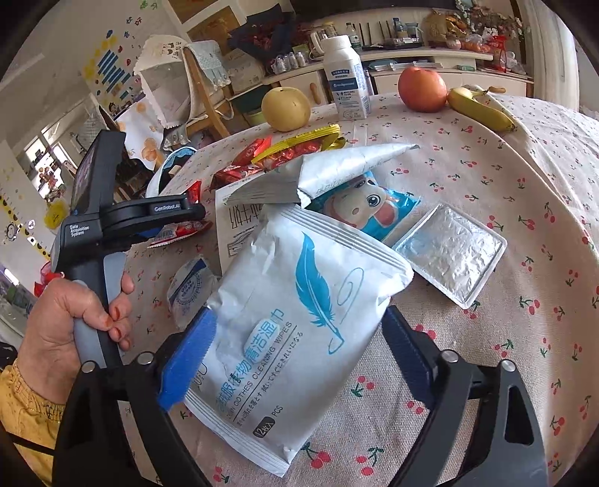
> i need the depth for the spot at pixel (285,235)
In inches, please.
4.6 inches
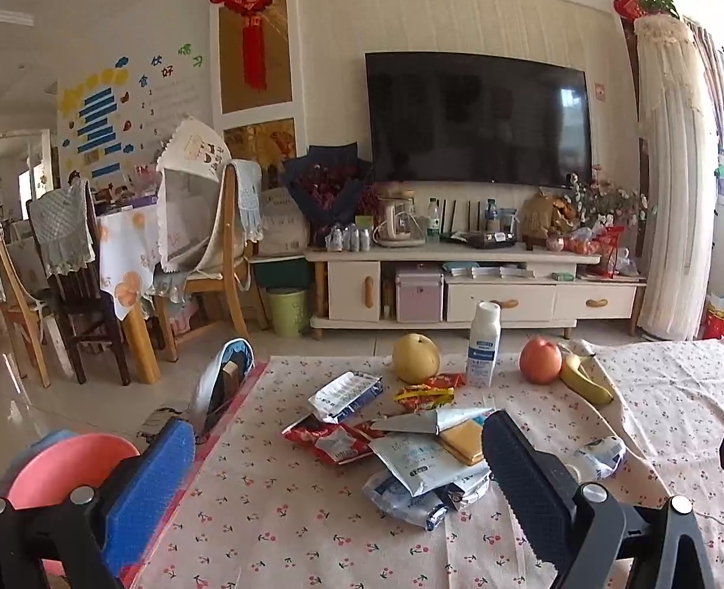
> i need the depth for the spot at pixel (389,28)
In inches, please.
60.1 inches
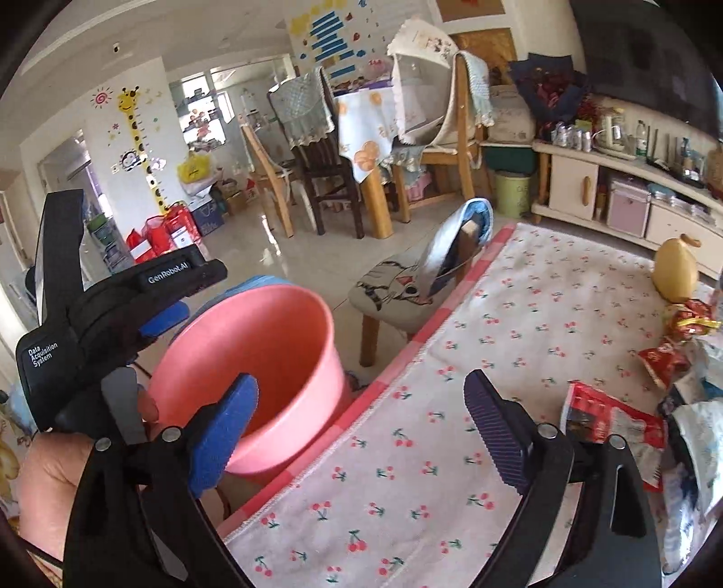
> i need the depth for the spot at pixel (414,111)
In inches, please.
42.9 inches
